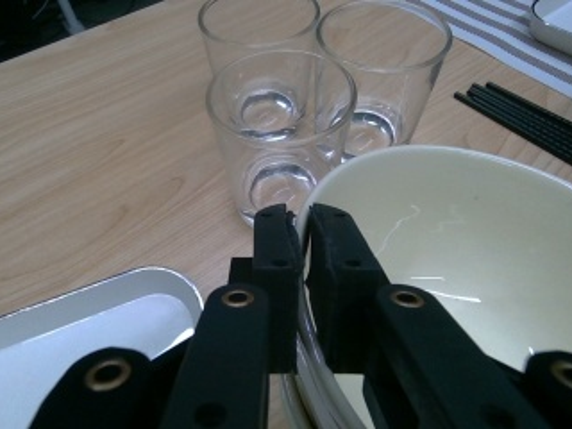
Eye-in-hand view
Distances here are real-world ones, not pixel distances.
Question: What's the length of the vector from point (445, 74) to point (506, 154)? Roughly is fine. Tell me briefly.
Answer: roughly 9 cm

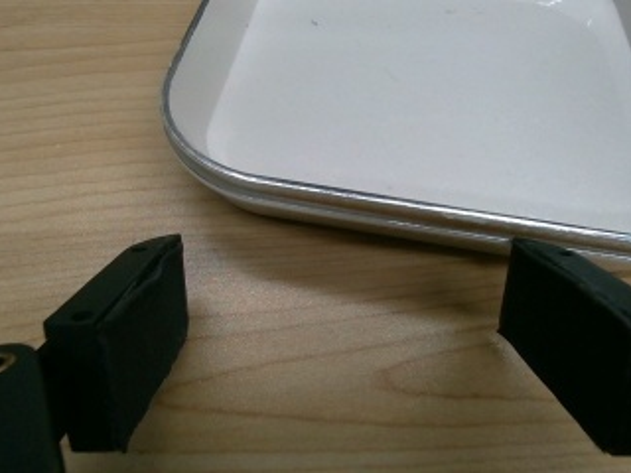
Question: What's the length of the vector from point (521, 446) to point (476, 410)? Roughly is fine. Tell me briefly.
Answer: roughly 1 cm

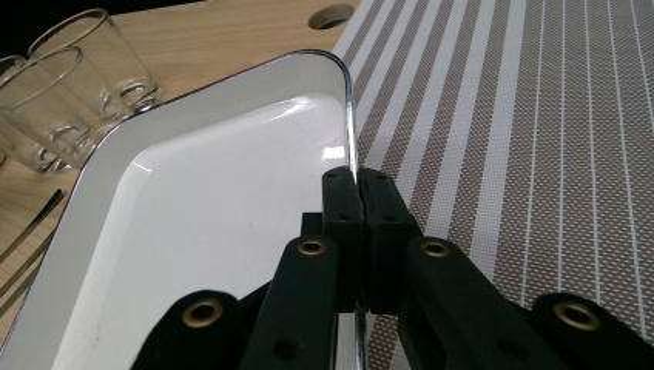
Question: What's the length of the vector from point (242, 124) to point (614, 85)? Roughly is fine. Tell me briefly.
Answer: roughly 22 cm

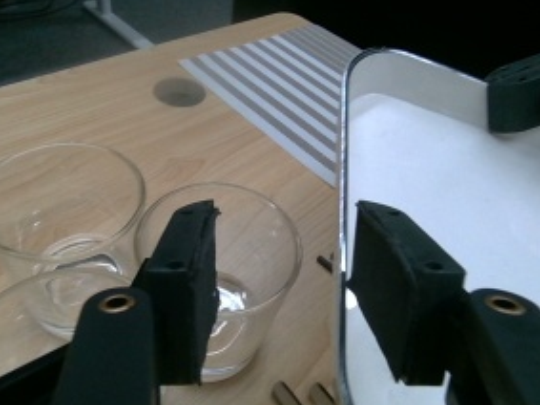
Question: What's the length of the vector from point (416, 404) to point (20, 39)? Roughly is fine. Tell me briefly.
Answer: roughly 185 cm

